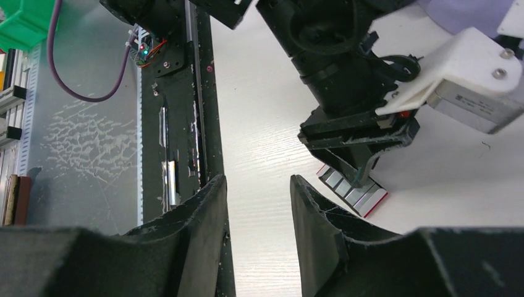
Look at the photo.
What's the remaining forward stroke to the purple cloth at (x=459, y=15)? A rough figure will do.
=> I'd say 21 centimetres.
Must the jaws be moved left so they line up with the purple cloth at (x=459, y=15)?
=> No.
